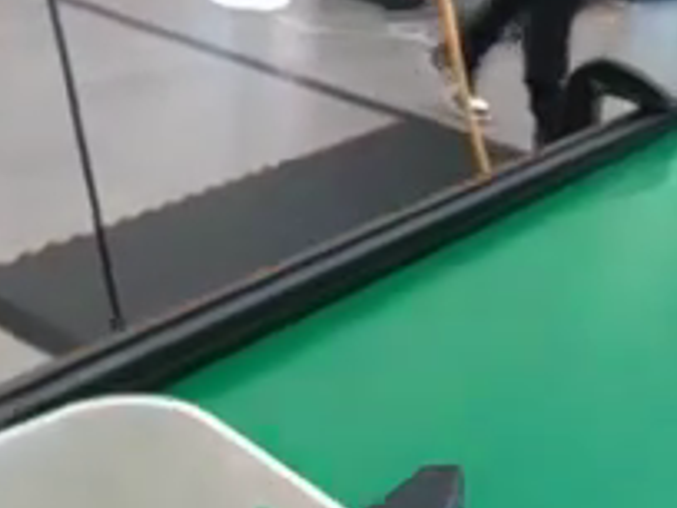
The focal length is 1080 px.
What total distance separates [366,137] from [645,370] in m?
2.638

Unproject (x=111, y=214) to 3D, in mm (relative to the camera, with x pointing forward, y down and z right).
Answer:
(2568, -83, -491)

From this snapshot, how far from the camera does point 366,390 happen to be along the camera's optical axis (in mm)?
418

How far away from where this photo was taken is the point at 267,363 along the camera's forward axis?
1.432 ft

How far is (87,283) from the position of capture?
228.0 centimetres

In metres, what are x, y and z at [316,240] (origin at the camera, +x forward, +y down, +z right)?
(2.438, -0.026, -0.037)

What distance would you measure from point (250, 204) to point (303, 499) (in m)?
2.392

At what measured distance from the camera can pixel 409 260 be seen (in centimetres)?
51.9

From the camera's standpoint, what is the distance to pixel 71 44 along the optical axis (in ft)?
11.989

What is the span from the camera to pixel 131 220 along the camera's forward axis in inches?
99.53

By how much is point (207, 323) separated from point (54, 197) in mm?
2297

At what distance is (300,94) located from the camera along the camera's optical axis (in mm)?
3348

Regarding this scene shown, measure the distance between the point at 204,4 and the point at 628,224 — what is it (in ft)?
12.131

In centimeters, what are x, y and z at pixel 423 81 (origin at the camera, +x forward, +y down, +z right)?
(349.3, -54.7, 28.3)

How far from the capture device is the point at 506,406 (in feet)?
1.336

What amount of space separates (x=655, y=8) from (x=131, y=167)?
2.553m

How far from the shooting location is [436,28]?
158.95 inches
